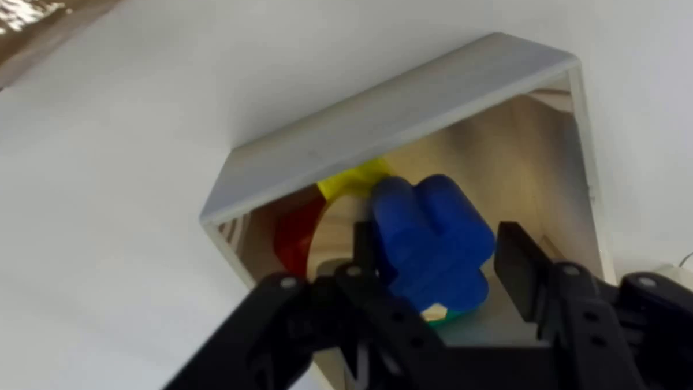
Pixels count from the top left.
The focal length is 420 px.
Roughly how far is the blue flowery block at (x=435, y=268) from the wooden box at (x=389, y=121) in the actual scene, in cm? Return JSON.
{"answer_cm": 5.3}
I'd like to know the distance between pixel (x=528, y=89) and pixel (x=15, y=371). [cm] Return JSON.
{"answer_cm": 30.4}
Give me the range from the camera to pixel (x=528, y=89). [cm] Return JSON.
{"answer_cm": 13.1}
